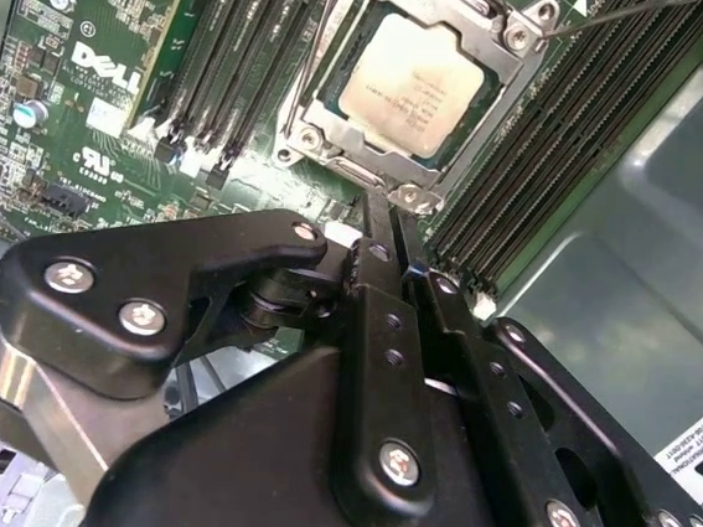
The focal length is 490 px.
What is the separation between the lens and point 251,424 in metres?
0.066

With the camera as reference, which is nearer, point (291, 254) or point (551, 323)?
point (291, 254)

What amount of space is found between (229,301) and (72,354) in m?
0.047

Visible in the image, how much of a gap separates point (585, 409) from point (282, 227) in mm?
76

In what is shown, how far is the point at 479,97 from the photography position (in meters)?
0.185

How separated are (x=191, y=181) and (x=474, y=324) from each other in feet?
0.455

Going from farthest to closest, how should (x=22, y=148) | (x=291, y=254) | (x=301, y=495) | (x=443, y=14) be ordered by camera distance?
(x=22, y=148) → (x=443, y=14) → (x=291, y=254) → (x=301, y=495)

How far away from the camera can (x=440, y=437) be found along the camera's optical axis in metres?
0.081

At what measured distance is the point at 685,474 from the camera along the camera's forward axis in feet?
0.427

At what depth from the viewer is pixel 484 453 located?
79 millimetres

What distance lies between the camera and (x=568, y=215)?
214 millimetres

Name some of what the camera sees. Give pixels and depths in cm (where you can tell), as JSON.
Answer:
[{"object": "cpu", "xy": [413, 83], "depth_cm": 17.8}, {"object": "thin wire lever", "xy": [663, 1]}]

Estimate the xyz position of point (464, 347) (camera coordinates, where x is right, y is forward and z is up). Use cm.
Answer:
(2.3, 9.9, -1.7)

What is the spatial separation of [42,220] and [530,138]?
21.0 cm

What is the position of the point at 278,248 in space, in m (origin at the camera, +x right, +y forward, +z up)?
(-0.015, 0.104, 0.003)

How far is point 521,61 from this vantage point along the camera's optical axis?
181 millimetres

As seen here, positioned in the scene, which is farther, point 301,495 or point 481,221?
point 481,221

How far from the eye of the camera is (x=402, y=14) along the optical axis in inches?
6.61
